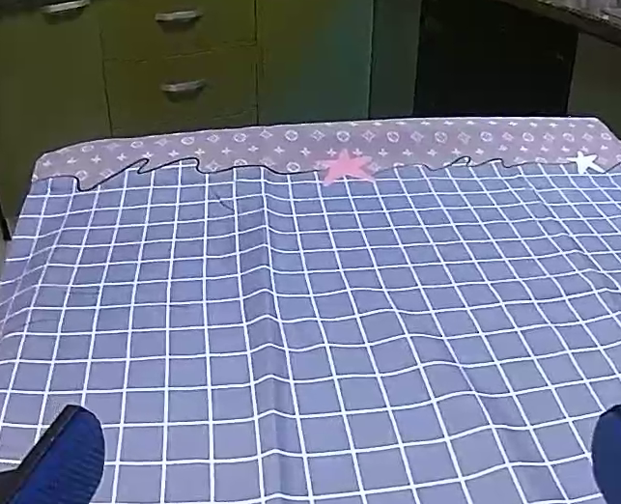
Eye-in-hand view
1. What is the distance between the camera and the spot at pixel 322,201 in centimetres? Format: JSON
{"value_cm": 52.5}
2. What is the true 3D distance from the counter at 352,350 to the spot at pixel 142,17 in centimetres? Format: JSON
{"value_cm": 147.5}
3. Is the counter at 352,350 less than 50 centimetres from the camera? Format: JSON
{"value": true}
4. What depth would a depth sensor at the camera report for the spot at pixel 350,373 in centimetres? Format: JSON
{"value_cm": 35.2}
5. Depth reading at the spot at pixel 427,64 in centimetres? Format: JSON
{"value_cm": 159.0}
